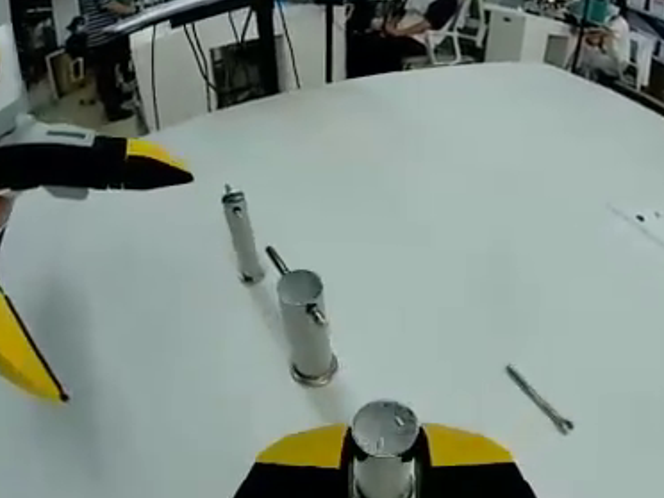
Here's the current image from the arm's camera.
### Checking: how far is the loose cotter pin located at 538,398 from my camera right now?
roughly 16.8cm

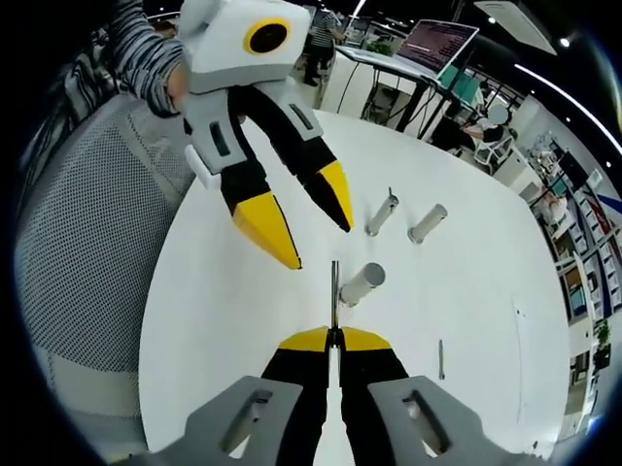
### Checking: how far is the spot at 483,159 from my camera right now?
roughly 172.5cm

